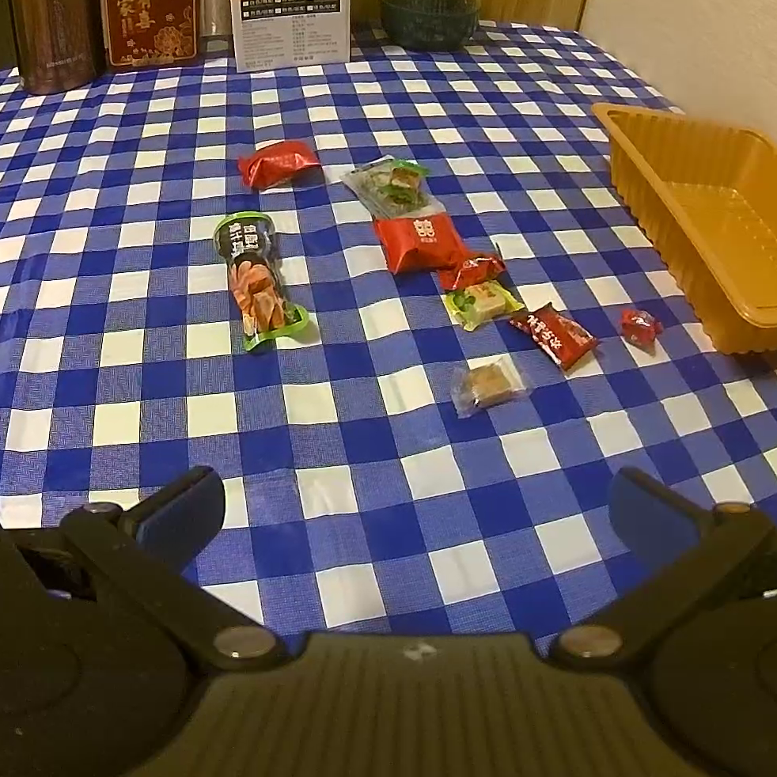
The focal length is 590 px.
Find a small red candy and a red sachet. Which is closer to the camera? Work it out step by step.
Small red candy: at (479, 269), depth ≈ 37.9 cm
Red sachet: at (277, 162), depth ≈ 45.1 cm
Depths: 37.9 < 45.1
Closer: small red candy
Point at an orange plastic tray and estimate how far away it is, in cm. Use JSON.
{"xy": [760, 251], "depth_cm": 47.0}
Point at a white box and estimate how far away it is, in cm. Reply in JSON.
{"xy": [290, 5], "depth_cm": 56.7}
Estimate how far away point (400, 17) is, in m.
0.650
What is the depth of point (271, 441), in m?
0.301
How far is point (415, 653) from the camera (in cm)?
5.9
